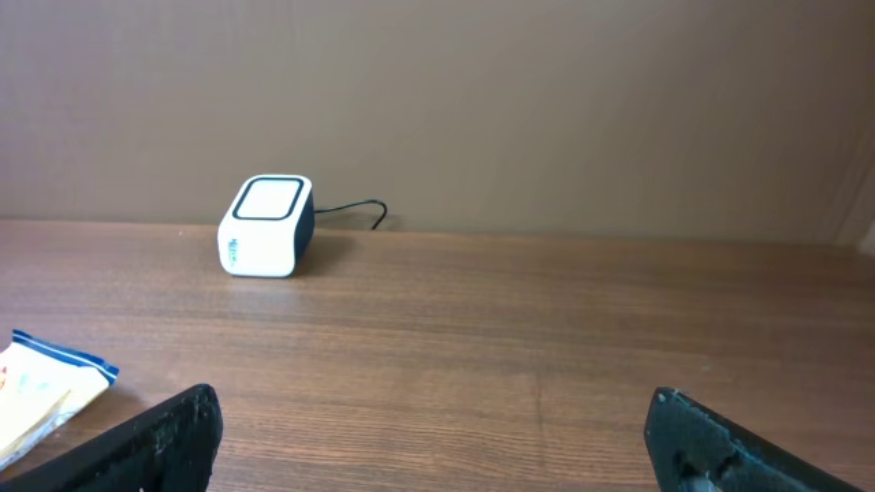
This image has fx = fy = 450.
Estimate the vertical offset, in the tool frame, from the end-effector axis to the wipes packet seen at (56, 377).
down 0.146 m
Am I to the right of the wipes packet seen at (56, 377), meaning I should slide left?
yep
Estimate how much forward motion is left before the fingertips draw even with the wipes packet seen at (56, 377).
around 0.172 m
